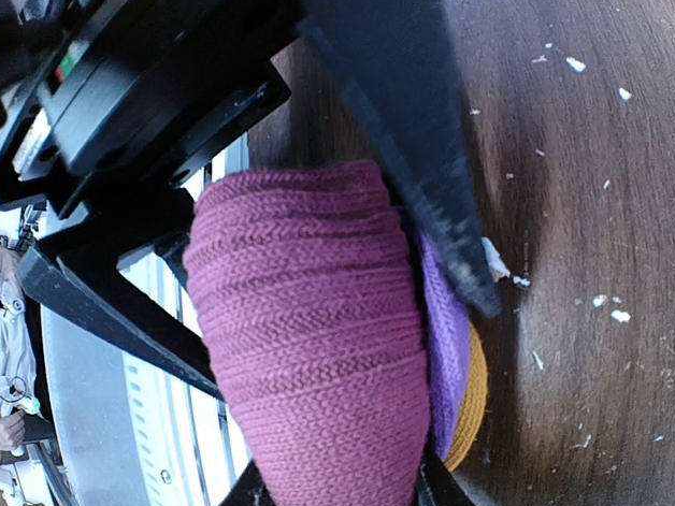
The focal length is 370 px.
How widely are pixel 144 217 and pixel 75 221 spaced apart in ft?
0.07

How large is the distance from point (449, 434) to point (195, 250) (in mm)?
66

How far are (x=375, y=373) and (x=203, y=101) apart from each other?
0.08 metres

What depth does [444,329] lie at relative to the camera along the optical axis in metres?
0.07

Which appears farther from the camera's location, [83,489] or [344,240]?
[83,489]

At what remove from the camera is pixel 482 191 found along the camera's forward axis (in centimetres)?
8.8

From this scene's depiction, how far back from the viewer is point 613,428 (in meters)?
0.06

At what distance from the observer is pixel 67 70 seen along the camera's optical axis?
46mm

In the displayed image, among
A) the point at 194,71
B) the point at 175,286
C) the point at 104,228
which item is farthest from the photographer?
the point at 175,286

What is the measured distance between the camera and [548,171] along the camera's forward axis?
0.08 m

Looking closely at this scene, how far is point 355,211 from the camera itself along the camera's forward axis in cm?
7.3

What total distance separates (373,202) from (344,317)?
0.088ft

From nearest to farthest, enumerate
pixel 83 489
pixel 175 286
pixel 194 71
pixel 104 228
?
pixel 194 71 → pixel 104 228 → pixel 175 286 → pixel 83 489

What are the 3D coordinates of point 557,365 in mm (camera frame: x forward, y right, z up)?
(75, 53, -27)

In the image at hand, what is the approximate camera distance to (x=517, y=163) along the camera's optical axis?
0.08 meters

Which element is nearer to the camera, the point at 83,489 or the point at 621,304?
the point at 621,304

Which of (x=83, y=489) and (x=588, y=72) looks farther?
(x=83, y=489)

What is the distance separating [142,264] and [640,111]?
23.3cm

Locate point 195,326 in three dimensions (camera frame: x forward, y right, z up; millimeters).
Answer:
(161, -67, -34)

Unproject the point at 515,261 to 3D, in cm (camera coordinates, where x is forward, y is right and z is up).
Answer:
(8.3, 4.4, -0.2)

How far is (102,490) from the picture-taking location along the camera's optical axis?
0.28m

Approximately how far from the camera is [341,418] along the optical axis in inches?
2.25

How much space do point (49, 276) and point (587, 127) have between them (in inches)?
5.11
